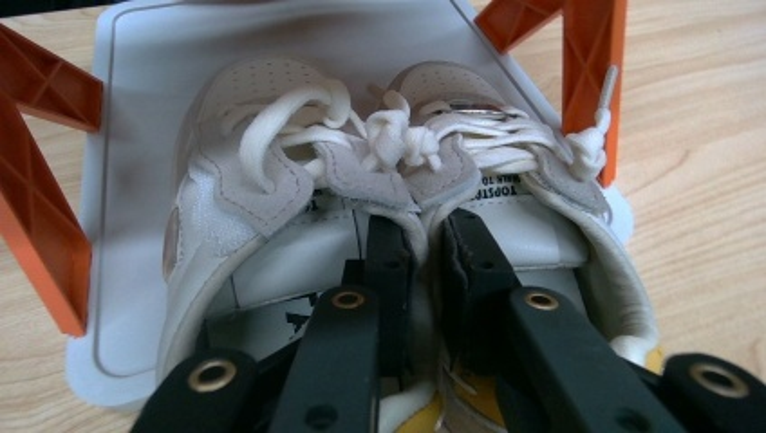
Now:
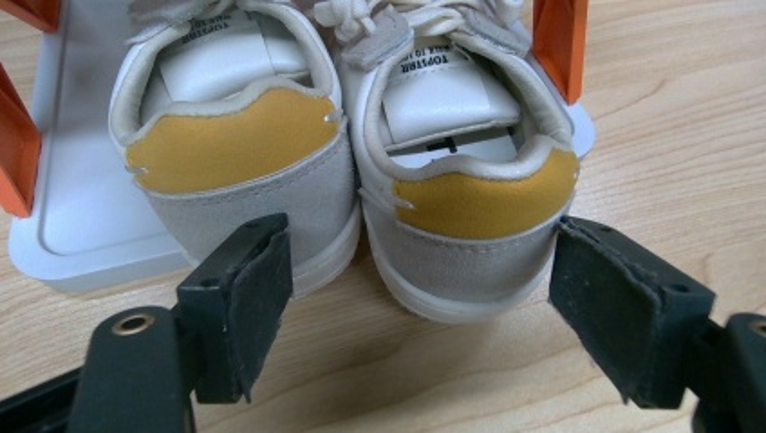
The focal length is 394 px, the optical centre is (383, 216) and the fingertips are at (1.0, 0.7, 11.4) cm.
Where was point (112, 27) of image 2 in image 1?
[155, 123]
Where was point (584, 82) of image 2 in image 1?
[616, 164]
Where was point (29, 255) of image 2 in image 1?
[86, 378]
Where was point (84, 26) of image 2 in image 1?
[125, 121]
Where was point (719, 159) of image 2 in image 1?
[752, 234]
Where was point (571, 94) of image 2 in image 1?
[606, 178]
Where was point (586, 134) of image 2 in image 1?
[624, 219]
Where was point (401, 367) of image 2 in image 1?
out of view
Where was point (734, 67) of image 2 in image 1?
[754, 134]
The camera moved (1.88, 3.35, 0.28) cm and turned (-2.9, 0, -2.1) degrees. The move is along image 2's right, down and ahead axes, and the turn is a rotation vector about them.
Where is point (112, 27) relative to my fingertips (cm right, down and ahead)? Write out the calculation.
Same point in image 1: (155, 123)
Lens distortion: small
Corrected for the turn = (155, 123) rotated by (2.9, 0, 2.1) degrees = (156, 93)
Disparity in y = 93 − 27 = 66 px
Pixels from centre = 93 − 216 = -123 px
Depth = (focal length × move down − pixels from centre × move ahead) ÷ disparity = (394 × 3.35 − (-123) × 0.28) ÷ 66 = (1319.9 − (-34.44)) ÷ 66 = 1354.34 ÷ 66 = 20.5 cm
Right of the camera ≈ -14.3 cm
Down from the camera ≈ -10.0 cm
Offset = (right, down, depth) − fingertips = (-14.3, -10.0, 20.5) − (1.0, 0.7, 11.4) = (-15.3, -10.7, 9.1) cm
Between the fingers? no
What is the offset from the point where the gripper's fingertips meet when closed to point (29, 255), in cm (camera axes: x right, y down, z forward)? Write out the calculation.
Same point in image 1: (86, 378)
Lens distortion: small
Corrected for the turn = (86, 378) rotated by (2.9, 0, 2.1) degrees = (86, 344)
Disparity in y = 344 − 255 = 89 px
Pixels from centre = 344 − 216 = 128 px
Depth = (focal length × move down − pixels from centre × move ahead) ÷ disparity = (394 × 3.35 − 128 × 0.28) ÷ 89 = (1319.9 − 35.84) ÷ 89 = 1284.06 ÷ 89 = 14.4 cm
Right of the camera ≈ -13.1 cm
Down from the camera ≈ 1.4 cm
Offset = (right, down, depth) − fingertips = (-13.1, 1.4, 14.4) − (1.0, 0.7, 11.4) = (-14.1, 0.7, 3.0) cm
Between the fingers? no
